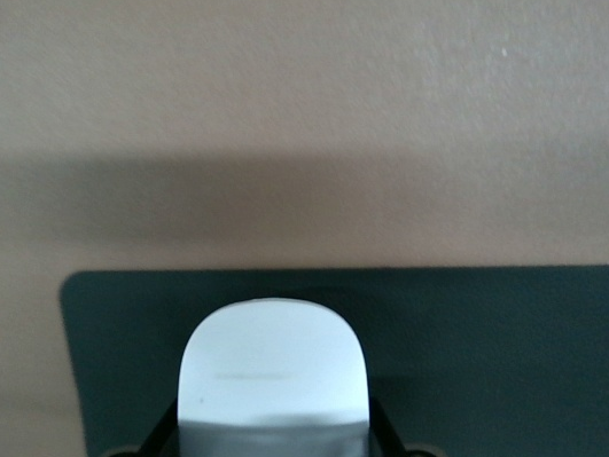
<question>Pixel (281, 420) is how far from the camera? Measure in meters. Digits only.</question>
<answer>0.13</answer>
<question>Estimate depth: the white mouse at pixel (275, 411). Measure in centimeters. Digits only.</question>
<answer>13</answer>
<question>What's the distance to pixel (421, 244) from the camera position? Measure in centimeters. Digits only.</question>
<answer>15</answer>
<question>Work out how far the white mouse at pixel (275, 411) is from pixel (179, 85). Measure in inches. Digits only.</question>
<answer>4</answer>
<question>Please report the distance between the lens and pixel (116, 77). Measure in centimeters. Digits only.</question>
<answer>15</answer>
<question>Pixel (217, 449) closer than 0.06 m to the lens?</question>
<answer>No.</answer>
